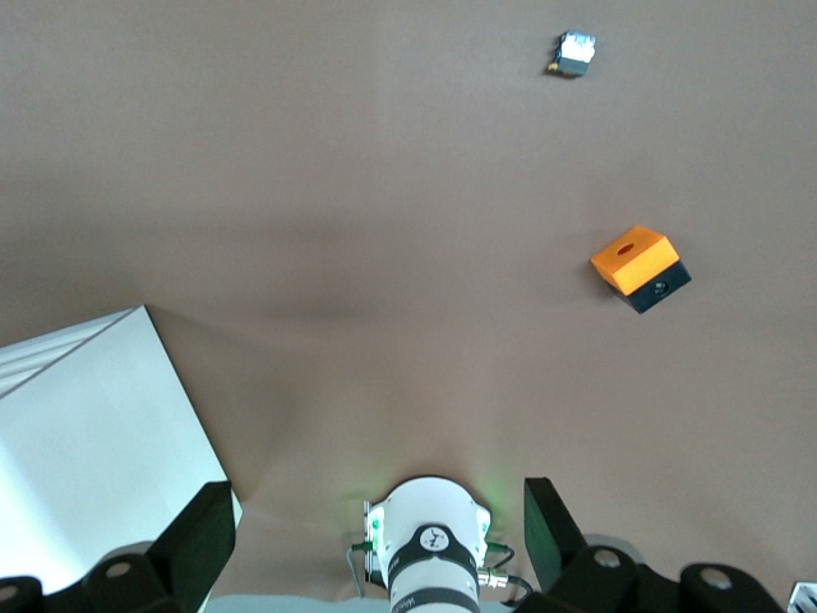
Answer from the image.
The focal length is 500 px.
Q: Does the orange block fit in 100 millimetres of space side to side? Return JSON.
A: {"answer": true}
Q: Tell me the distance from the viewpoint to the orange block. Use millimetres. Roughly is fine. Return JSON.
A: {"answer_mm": 562}
